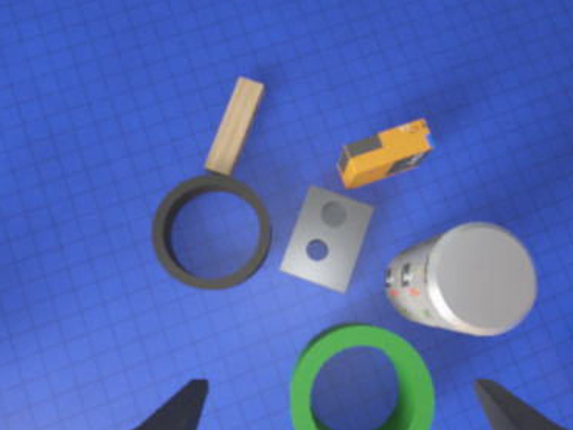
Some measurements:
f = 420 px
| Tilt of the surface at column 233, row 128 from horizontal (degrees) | 0 |
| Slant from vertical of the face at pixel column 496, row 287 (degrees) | 90 |
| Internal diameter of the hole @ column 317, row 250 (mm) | 18 |
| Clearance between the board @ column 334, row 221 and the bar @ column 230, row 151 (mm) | 67 |
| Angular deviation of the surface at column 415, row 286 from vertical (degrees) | 0 |
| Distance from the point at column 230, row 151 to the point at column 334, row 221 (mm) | 106 |
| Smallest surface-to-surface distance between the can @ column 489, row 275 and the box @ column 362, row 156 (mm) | 65 |
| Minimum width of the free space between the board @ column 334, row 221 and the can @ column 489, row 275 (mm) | 29 |
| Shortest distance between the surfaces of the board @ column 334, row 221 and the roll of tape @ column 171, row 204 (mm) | 14 |
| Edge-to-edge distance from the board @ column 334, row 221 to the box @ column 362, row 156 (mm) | 10 |
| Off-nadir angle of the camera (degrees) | 11 |
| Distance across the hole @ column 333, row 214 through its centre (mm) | 22 |
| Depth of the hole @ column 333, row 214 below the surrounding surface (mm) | 8 |
